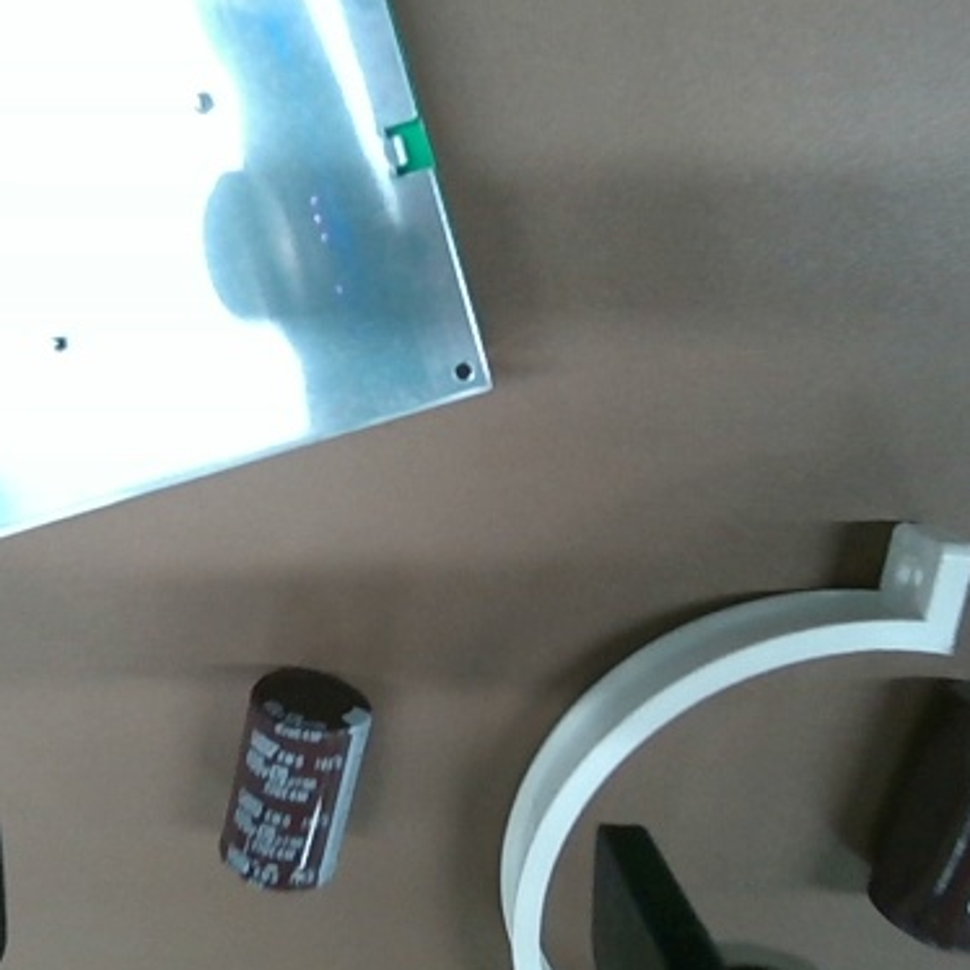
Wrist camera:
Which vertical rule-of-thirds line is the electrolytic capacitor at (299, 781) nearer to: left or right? left
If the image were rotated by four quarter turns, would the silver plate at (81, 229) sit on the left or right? left
